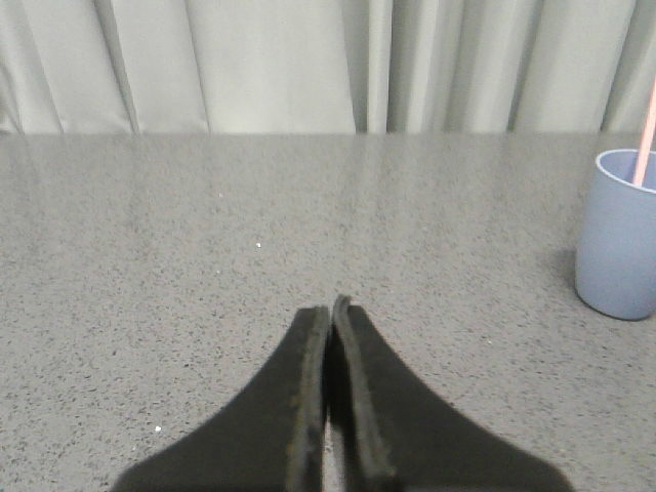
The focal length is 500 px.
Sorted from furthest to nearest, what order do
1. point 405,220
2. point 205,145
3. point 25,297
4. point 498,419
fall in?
point 205,145, point 405,220, point 25,297, point 498,419

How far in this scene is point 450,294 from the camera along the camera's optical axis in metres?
0.38

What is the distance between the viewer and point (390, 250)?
0.43m

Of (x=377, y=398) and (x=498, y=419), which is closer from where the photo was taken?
(x=377, y=398)

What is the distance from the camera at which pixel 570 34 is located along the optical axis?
664 mm

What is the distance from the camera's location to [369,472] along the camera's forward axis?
0.205 feet

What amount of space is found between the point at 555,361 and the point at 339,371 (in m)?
0.27

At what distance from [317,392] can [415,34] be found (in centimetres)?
63.3

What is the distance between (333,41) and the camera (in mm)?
614

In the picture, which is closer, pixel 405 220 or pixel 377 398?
pixel 377 398

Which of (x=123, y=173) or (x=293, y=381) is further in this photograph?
(x=123, y=173)

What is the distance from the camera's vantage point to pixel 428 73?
66.1 cm

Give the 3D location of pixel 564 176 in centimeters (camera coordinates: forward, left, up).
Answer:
(57.4, -26.7, 5.3)

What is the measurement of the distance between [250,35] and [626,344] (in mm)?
501

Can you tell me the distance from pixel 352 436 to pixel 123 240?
398mm

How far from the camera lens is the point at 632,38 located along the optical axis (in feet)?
2.22

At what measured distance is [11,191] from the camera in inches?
19.88

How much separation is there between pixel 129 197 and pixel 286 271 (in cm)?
20.3

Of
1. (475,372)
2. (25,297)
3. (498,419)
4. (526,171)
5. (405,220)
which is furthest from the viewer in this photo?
(526,171)

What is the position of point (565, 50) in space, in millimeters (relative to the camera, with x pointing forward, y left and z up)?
(675, -315, 230)

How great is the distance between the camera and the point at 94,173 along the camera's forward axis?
544 millimetres

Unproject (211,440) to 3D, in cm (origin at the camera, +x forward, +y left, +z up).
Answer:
(6.5, 1.5, -2.8)

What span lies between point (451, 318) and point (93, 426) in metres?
0.23
